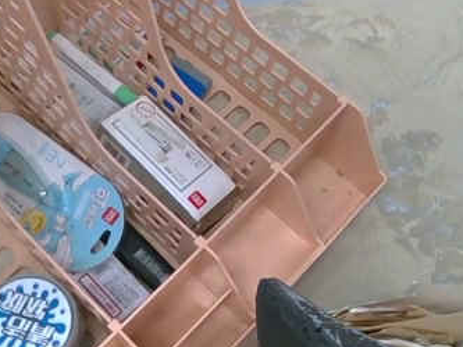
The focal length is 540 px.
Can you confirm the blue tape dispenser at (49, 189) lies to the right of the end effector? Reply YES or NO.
NO.
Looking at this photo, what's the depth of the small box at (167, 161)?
About 42.8 cm.
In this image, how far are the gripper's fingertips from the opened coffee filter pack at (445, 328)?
About 25.3 cm.
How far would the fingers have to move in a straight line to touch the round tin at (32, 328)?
About 22.9 cm.
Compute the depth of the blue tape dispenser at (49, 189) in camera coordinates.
About 44.0 cm.
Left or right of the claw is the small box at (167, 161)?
Right.
